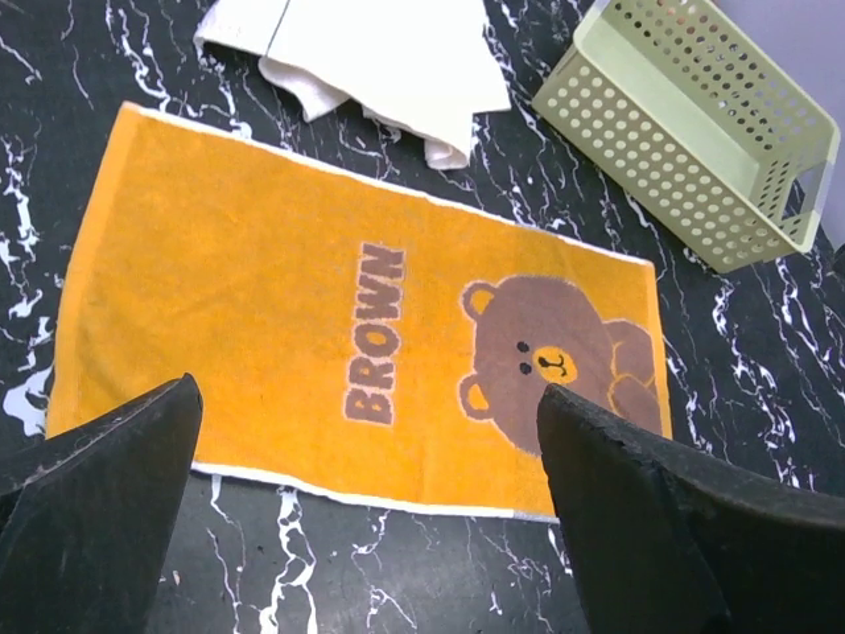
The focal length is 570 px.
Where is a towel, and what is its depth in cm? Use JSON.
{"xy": [372, 317], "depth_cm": 43.1}
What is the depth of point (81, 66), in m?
0.408
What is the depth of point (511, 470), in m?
0.434
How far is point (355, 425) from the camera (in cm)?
40.1
